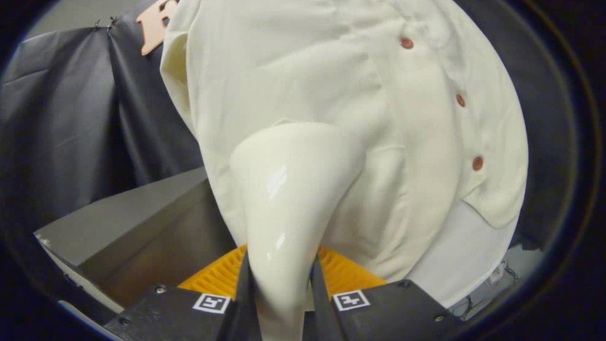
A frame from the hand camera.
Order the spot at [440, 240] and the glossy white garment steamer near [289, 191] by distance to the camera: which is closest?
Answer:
Pretty sure it's the glossy white garment steamer near [289, 191].
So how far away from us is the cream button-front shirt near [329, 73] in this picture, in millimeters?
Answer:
About 144 millimeters from the camera.
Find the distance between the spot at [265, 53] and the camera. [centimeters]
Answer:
Depth: 14.4 centimeters.
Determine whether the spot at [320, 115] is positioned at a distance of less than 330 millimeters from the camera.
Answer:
Yep
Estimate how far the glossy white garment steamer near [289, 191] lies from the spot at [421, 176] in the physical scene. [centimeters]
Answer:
Looks like 11.4 centimeters.
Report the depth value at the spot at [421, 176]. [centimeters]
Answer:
It's roughly 15.1 centimeters from the lens.
